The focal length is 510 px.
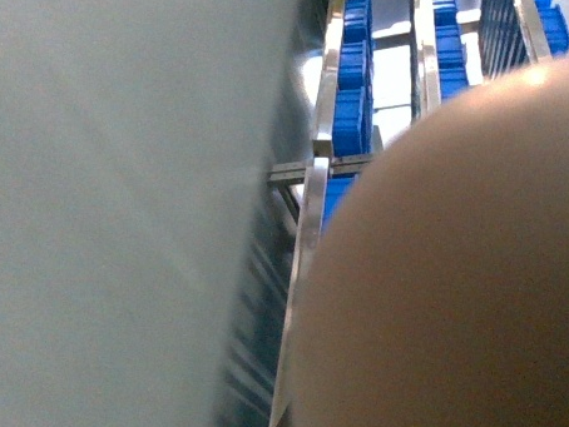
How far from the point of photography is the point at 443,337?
61 millimetres

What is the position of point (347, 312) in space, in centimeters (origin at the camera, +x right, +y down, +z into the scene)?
(0.9, 1.4, 7.3)

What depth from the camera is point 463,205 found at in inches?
2.59

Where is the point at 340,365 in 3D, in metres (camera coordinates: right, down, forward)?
(0.008, 0.022, 0.072)

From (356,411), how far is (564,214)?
0.04 meters

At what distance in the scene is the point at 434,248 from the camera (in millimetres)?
65

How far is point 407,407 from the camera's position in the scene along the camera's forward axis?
0.06m

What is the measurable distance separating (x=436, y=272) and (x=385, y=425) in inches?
0.84

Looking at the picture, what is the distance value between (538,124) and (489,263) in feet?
0.07

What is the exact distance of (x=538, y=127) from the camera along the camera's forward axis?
0.07 meters

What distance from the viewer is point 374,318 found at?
0.226 ft

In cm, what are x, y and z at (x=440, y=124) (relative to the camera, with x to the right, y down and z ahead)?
(2.4, -1.4, 7.7)

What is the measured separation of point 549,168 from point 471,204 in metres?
0.01

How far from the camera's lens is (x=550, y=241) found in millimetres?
59

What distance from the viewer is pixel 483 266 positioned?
0.06 metres

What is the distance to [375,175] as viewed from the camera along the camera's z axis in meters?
0.08
